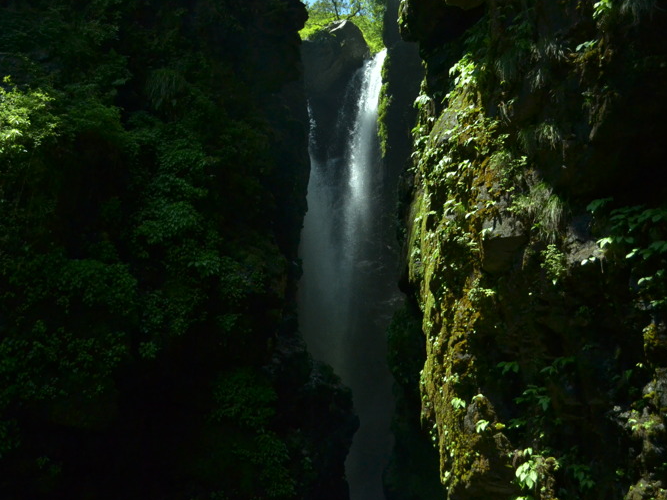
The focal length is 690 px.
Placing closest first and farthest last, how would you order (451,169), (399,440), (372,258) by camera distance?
(451,169)
(399,440)
(372,258)

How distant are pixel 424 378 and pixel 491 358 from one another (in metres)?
2.32

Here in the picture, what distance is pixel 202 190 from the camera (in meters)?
12.3

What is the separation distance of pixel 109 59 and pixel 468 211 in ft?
27.5

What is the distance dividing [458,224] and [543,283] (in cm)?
165

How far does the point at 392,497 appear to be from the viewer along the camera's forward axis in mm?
16940

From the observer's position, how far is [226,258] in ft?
39.7

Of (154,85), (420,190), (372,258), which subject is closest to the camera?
(420,190)

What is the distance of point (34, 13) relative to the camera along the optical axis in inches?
521

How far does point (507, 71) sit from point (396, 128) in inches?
569

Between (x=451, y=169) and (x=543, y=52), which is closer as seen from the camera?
(x=543, y=52)

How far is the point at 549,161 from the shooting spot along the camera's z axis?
652 cm

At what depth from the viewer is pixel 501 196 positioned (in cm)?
714

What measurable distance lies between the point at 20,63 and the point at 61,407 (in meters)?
6.24

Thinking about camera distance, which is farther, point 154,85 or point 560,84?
point 154,85

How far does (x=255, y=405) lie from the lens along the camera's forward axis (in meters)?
11.7

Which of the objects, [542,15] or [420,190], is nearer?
[542,15]

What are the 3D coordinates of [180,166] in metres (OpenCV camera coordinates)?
(-2.73, -1.49, 12.36)

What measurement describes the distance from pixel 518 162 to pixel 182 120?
25.7ft

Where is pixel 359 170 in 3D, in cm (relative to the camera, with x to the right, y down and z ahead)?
(85, -261, 2297)

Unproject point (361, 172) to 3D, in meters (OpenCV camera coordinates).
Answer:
(0.92, -2.54, 22.90)

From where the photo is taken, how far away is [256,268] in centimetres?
1231

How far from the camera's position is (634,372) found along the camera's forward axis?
544 centimetres
